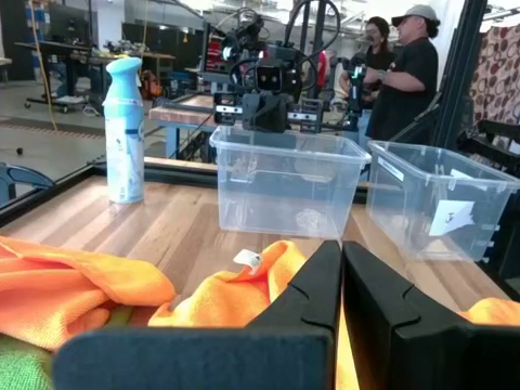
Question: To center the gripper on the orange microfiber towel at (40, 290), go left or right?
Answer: left

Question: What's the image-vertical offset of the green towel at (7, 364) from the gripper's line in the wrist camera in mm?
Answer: down by 141

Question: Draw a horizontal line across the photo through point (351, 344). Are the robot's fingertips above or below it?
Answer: above

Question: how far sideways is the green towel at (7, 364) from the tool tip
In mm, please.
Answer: left by 228

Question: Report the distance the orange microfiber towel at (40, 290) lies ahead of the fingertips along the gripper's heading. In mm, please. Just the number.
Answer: 153

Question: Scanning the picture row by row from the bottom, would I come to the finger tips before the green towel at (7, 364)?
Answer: no

